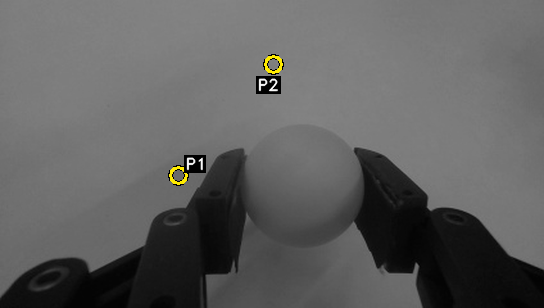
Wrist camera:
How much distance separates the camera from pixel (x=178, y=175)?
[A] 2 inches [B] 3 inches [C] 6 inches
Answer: C
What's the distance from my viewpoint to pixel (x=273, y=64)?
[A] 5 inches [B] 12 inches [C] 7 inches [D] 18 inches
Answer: C
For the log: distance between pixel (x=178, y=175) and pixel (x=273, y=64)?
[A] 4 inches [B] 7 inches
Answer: A
